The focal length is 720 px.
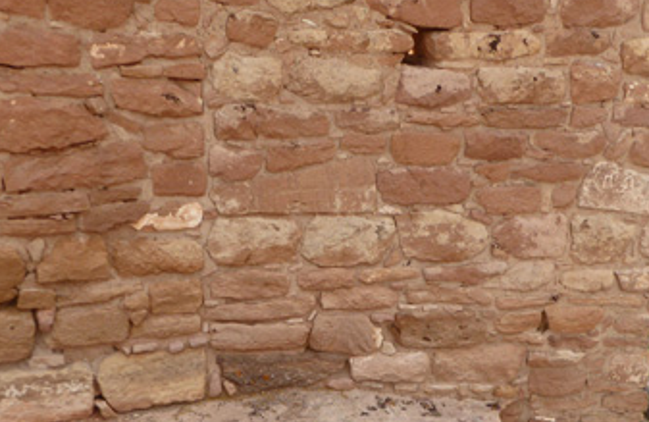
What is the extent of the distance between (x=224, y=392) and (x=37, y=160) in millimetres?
1154

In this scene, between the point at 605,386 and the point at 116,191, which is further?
the point at 605,386

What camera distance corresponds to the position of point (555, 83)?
2.96m

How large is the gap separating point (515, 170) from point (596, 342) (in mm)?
878

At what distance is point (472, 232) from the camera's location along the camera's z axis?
2.98m

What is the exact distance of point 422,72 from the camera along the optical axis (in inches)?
112

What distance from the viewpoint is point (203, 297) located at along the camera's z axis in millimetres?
2731

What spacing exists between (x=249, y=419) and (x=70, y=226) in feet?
3.25

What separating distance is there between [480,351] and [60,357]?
67.5 inches

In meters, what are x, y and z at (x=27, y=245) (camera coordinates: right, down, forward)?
(-1.04, 0.12, 2.46)

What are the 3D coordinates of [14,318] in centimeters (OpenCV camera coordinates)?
(-110, 38, 248)

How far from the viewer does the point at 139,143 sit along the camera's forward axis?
99.9 inches

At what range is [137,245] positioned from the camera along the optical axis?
259 centimetres

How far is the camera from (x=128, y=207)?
256cm

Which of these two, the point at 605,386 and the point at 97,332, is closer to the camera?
the point at 97,332

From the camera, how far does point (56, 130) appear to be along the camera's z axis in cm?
240

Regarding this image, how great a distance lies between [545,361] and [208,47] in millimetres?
1945

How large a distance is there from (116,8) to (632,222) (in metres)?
2.28

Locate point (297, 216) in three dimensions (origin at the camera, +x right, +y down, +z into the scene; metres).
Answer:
(-0.11, 0.02, 2.78)

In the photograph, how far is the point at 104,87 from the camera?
246cm
